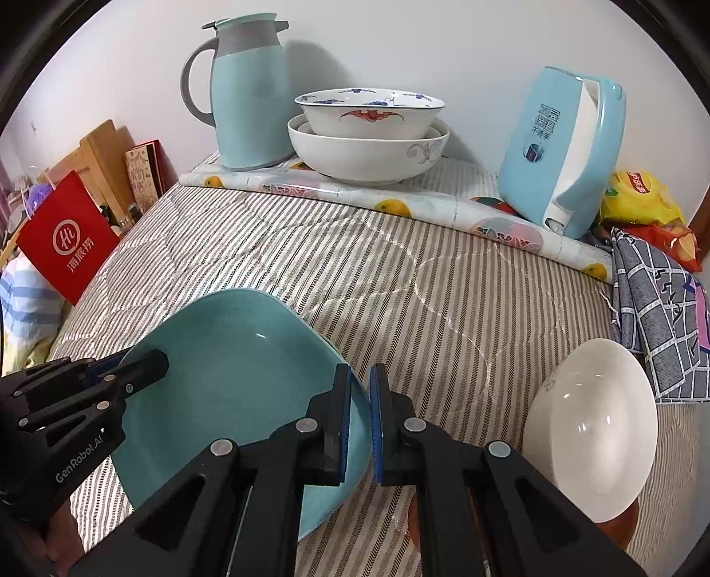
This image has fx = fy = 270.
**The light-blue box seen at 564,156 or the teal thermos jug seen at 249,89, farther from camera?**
the teal thermos jug

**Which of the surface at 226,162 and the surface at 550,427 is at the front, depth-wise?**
the surface at 550,427

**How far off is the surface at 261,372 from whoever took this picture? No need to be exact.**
15 centimeters

